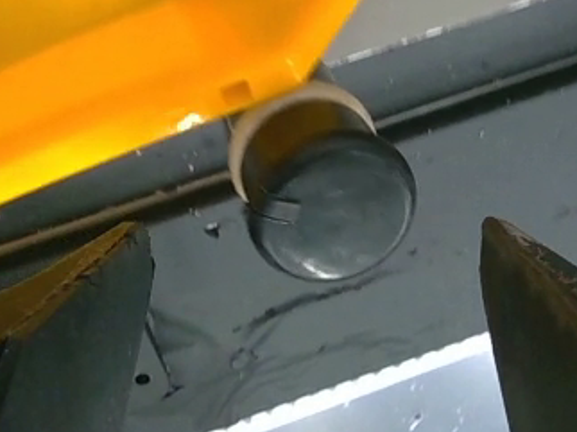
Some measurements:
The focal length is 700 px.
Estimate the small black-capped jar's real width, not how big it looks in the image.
Approximately 3.7 centimetres.
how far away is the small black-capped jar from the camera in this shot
I'd estimate 15.9 centimetres.
